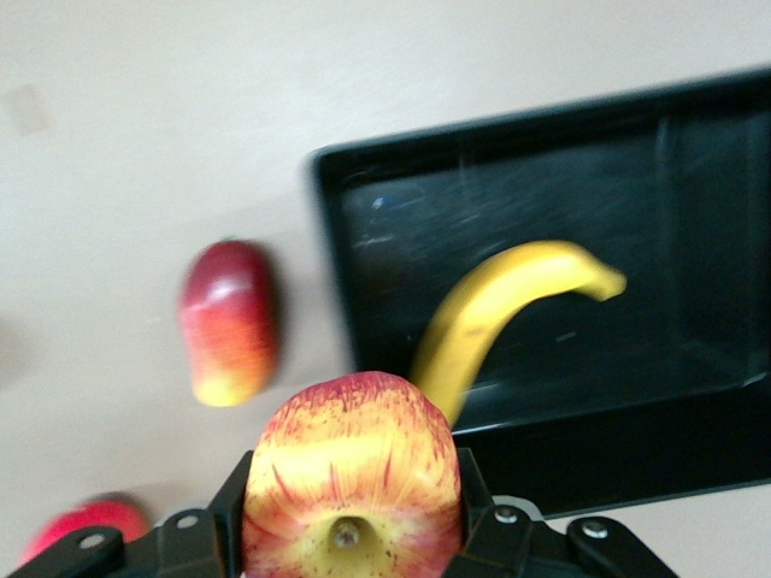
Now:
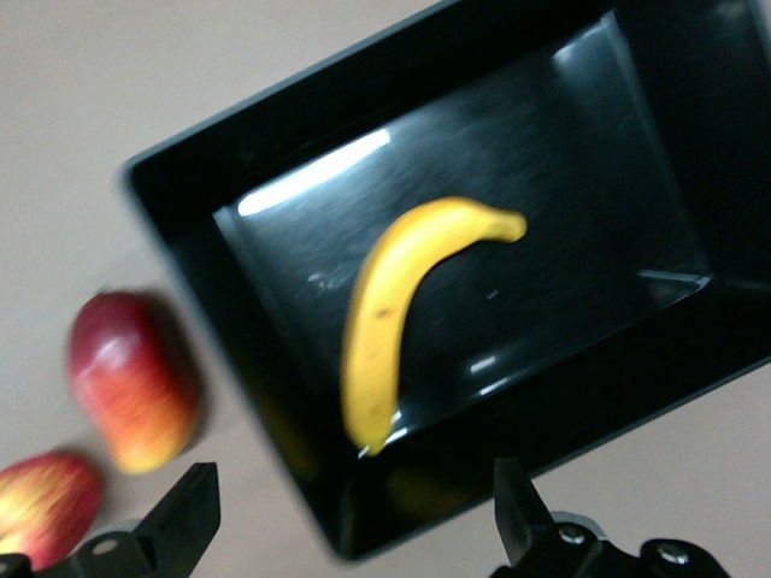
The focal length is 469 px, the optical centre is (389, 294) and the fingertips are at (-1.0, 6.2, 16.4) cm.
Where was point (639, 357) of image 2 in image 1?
[677, 431]
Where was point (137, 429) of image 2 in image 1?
[229, 371]
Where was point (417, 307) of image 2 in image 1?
[503, 333]
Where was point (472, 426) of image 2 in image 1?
[517, 447]
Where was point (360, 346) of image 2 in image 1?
[444, 355]
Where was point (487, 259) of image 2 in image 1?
[574, 302]
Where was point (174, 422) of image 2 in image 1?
[259, 373]
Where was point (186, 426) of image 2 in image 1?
[265, 379]
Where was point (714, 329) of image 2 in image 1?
[752, 428]
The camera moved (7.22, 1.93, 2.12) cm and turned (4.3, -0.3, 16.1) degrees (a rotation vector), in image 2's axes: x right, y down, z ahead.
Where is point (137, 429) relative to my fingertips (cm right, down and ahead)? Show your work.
In image 1: (229, 371)
Lens distortion: small
With the camera's turn undone = (229, 371) rotated by (-4.3, 0.3, -16.1) degrees = (262, 449)
Parallax in x = 262 - 137 = 125 px
Pixels from centre = 262 - 389 = -127 px
Depth = (focal length × move right - pixels from centre × move ahead) / parallax = (469 × 7.22 - (-127) × 2.12) / 125 = (3386.18 - (-269.24)) / 125 = 3655.42 / 125 = 29.2 cm
Right of the camera ≈ -15.8 cm
Down from the camera ≈ 8.5 cm
From the fingertips = (right, down, depth) - fingertips = (-15.8, 8.5, 29.2) - (-1.0, 6.2, 16.4) = (-14.8, 2.3, 12.8) cm
If I closed now, would that point be between the fingertips? no
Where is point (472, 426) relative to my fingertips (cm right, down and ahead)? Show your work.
In image 1: (517, 447)
Lens distortion: small
With the camera's turn undone = (517, 447) rotated by (-4.3, 0.3, -16.1) degrees = (566, 443)
Parallax in x = 566 - 472 = 94 px
Pixels from centre = 566 - 389 = 177 px
Depth = (focal length × move right - pixels from centre × move ahead) / parallax = (469 × 7.22 - 177 × 2.12) / 94 = (3386.18 - 375.24) / 94 = 3010.94 / 94 = 32.0 cm
Right of the camera = (x - centre x) × depth / focal length = (472 - 389) × 32.0 / 469 = 5.7 cm
Down from the camera = (y - centre y) × depth / focal length = (426 - 294) × 32.0 / 469 = 9.0 cm
From the fingertips = (right, down, depth) - fingertips = (5.7, 9.0, 32.0) - (-1.0, 6.2, 16.4) = (6.7, 2.8, 15.6) cm
If I closed now, would that point be between the fingertips? no
